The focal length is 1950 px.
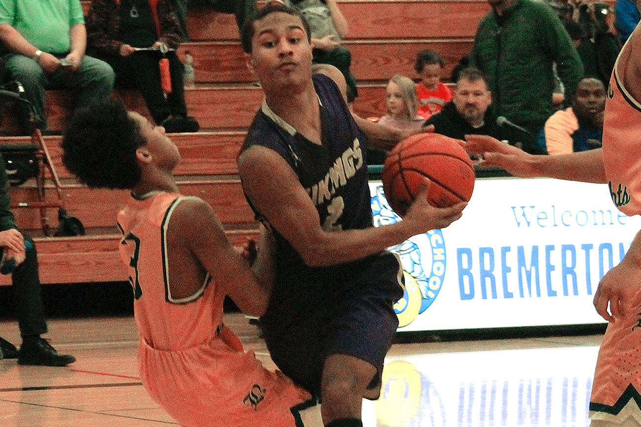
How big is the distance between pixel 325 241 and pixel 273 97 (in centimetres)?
61

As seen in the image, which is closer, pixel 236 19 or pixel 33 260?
pixel 33 260

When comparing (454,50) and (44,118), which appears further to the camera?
(454,50)

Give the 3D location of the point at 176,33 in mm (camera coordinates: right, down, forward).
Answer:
(-1143, -1428, 15469)

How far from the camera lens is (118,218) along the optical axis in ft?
20.0

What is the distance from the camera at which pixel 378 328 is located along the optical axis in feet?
18.7

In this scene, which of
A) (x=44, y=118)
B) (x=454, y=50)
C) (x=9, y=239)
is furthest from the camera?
(x=454, y=50)

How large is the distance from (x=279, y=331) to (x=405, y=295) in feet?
19.9

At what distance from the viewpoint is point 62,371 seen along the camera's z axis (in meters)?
10.9

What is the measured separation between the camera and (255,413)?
5781mm

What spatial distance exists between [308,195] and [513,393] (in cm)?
390

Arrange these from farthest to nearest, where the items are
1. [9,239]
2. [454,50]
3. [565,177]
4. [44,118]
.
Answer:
[454,50], [44,118], [9,239], [565,177]

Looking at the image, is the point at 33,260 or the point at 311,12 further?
the point at 311,12

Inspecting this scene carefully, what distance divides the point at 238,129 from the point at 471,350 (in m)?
5.71

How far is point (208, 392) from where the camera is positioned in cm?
569

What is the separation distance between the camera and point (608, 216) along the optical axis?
12344mm

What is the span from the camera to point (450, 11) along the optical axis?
1894cm

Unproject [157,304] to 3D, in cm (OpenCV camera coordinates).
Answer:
(-48, 27, 573)

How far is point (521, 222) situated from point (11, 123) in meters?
4.56

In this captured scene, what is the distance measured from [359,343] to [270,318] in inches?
19.5

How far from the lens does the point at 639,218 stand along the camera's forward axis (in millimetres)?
12273

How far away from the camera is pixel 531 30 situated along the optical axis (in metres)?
13.9

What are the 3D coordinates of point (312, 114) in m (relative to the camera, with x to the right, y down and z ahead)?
(-0.02, -0.30, 5.92)
